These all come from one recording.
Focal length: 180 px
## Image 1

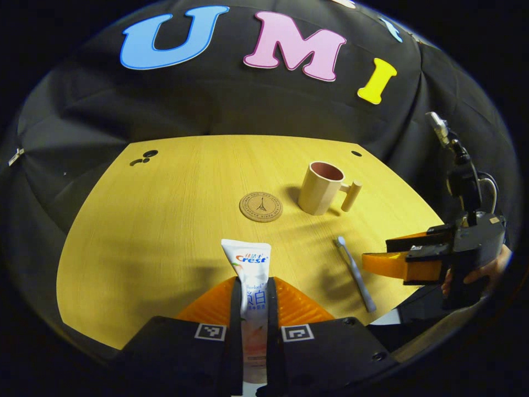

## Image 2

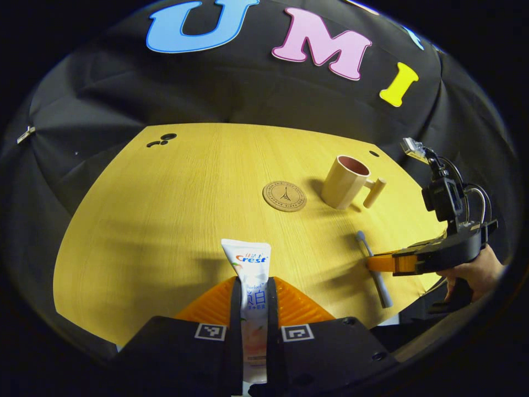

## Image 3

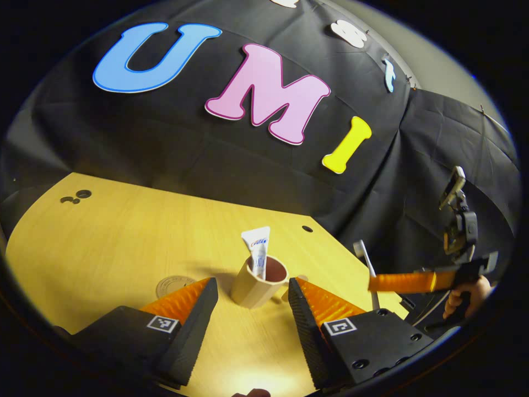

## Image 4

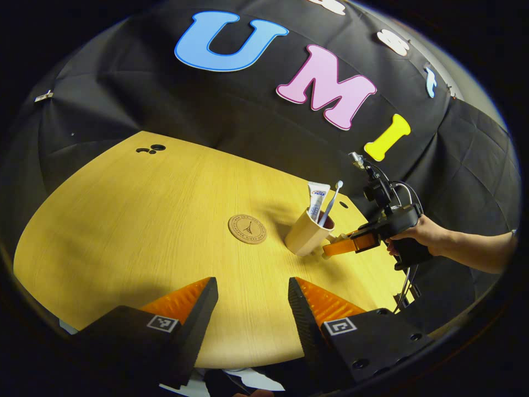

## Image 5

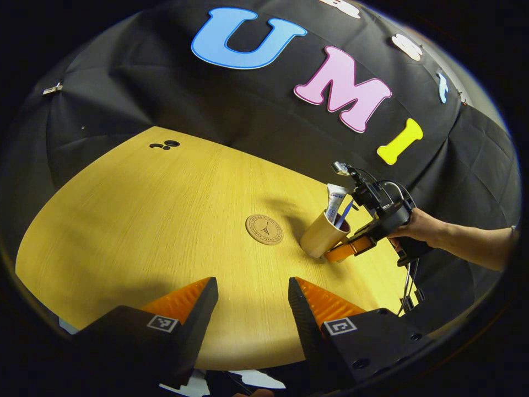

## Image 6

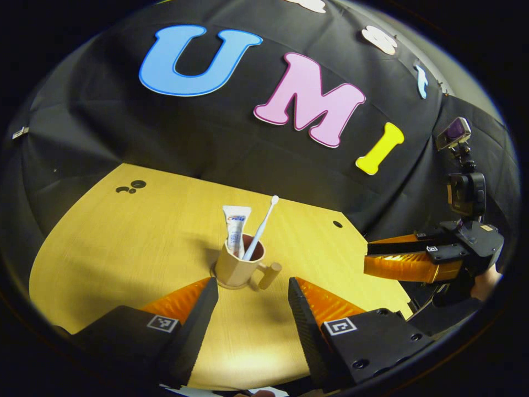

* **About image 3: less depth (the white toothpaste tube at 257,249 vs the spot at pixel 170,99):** the white toothpaste tube at 257,249
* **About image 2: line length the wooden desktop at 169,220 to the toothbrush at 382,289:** 38 centimeters
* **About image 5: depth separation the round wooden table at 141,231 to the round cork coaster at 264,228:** 15 centimeters
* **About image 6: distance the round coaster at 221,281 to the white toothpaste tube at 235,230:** 13 centimeters
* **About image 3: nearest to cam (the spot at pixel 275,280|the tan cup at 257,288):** the tan cup at 257,288
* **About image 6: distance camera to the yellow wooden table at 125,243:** 28 centimeters
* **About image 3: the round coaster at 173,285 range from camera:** 24 centimeters
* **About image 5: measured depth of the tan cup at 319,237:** 35 centimeters
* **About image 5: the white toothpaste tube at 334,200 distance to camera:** 35 centimeters
